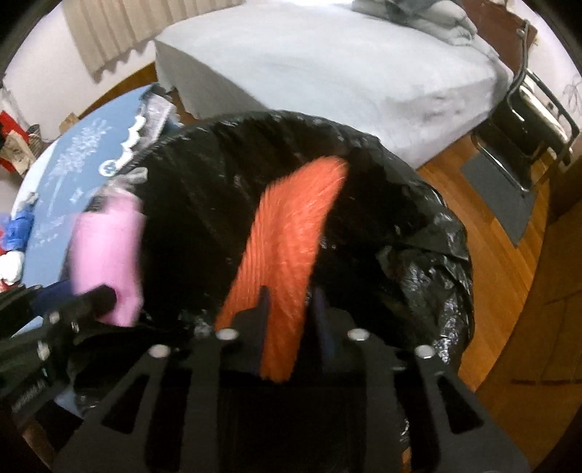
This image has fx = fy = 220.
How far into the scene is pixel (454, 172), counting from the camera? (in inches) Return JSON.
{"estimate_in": 31.0}
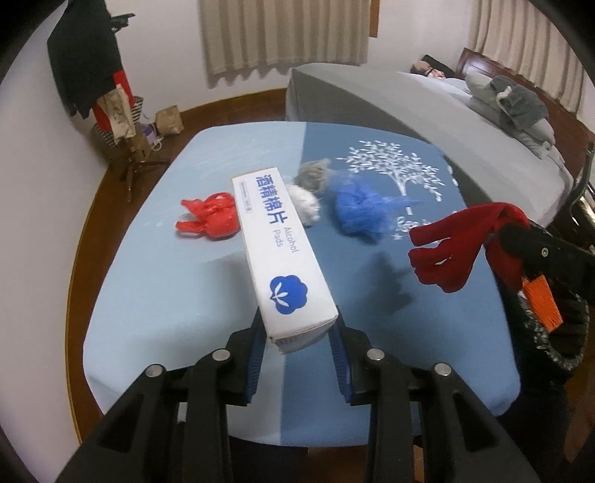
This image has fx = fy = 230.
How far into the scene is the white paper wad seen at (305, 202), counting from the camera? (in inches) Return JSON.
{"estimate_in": 10.4}
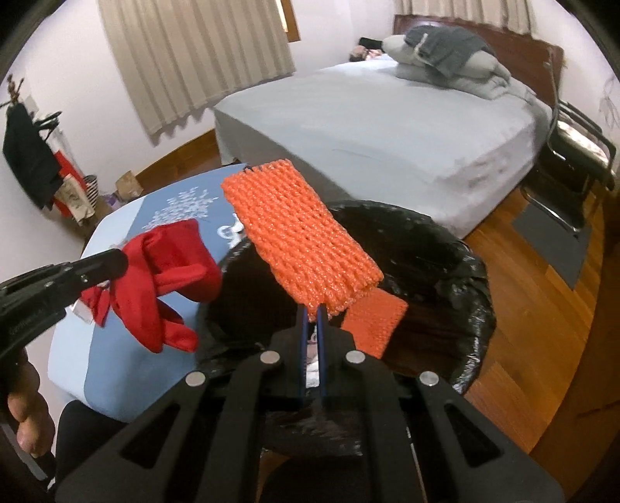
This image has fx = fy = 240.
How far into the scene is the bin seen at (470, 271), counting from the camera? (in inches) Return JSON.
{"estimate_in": 8.6}
